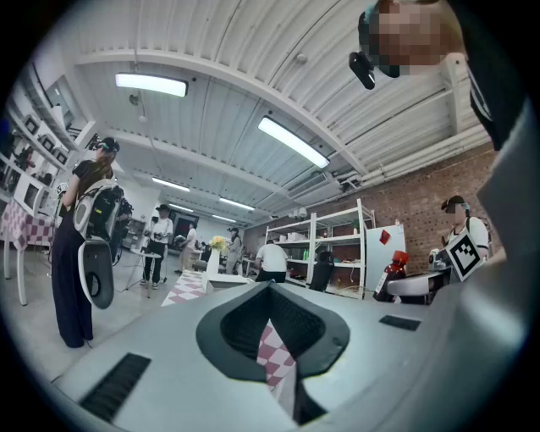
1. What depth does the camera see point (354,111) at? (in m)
1.32 metres
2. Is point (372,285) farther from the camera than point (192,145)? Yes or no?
no
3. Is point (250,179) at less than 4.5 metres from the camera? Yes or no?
yes
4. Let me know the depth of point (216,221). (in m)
5.94 metres
